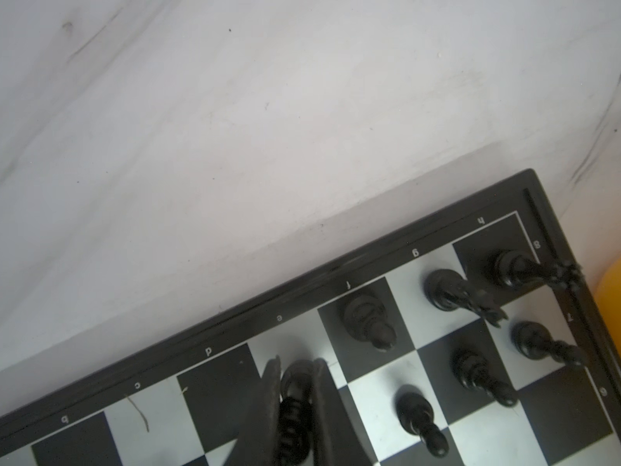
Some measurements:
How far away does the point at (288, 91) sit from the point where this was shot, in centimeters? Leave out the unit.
14.8

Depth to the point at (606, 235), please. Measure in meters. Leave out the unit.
0.158

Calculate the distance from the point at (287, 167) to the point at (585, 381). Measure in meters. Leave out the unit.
0.176

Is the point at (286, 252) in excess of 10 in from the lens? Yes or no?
no

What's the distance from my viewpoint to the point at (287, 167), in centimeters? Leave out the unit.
14.7

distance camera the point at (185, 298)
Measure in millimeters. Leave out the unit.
140

